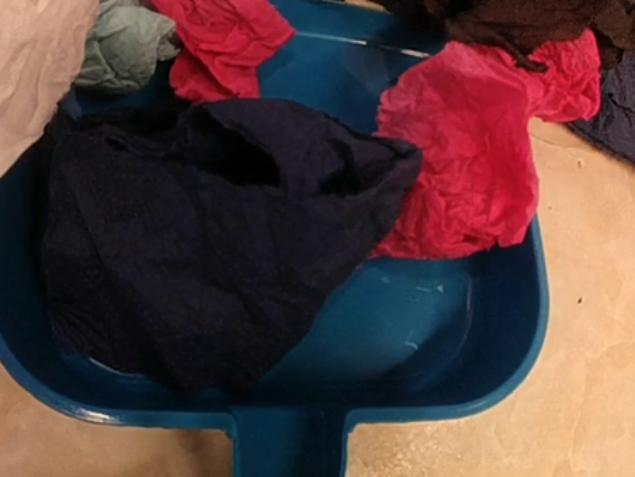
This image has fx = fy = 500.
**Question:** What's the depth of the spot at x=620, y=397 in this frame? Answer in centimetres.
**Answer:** Roughly 12.6 centimetres.

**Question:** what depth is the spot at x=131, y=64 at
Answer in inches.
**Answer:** Close to 3.6 inches.

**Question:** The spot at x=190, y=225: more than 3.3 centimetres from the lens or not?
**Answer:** Yep

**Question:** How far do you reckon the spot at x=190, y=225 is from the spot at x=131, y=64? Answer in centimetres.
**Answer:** Roughly 3.8 centimetres.

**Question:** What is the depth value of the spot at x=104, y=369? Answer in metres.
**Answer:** Around 0.091 metres.

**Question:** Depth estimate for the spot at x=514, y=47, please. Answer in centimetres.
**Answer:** Close to 9.4 centimetres.

